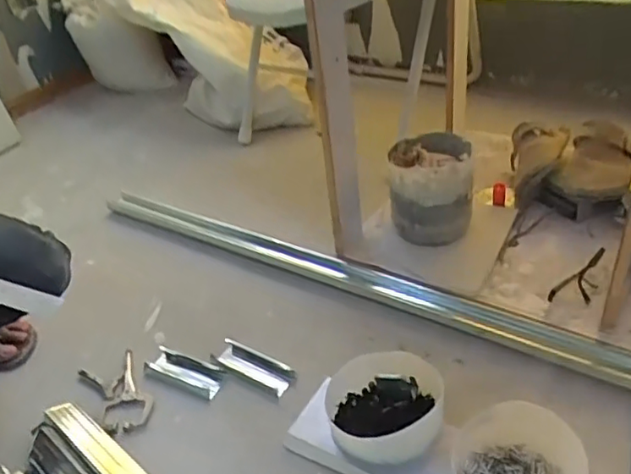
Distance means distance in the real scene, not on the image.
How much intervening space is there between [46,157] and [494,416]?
1464 millimetres

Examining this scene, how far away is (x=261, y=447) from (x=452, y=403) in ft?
0.911

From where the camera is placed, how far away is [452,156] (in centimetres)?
108.8

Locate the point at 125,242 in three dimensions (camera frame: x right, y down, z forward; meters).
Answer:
(-0.426, 0.012, 1.353)

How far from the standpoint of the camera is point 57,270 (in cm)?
82.2

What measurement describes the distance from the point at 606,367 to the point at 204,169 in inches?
48.24

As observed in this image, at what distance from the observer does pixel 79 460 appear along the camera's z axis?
0.845m

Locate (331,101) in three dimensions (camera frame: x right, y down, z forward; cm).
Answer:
(2.8, -23.2, 103.5)

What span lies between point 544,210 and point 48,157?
1.365 metres

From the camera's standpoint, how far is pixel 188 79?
195.0 cm

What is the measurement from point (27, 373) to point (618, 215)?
40.92 inches

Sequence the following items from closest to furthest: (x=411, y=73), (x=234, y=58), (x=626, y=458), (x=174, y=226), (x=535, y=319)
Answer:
(x=626, y=458)
(x=535, y=319)
(x=174, y=226)
(x=411, y=73)
(x=234, y=58)

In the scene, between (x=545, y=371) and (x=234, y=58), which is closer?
(x=545, y=371)

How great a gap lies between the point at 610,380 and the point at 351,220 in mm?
489

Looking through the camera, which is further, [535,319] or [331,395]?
[535,319]

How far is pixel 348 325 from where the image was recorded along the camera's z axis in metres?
1.025

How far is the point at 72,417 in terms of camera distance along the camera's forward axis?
91.3 cm

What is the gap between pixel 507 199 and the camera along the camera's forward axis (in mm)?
1171

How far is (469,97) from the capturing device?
1863 millimetres

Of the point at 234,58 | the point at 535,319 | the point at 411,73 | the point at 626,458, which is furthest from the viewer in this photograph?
the point at 234,58

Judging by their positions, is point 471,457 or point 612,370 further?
point 612,370

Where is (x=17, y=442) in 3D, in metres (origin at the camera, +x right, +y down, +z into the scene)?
(-0.442, 0.304, 0.894)

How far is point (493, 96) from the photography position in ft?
6.194
